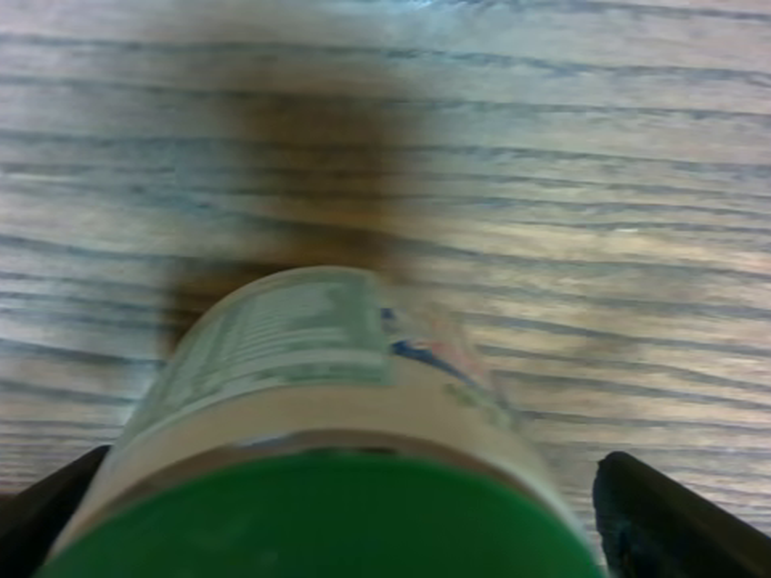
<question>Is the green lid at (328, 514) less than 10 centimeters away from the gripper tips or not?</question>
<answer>yes</answer>
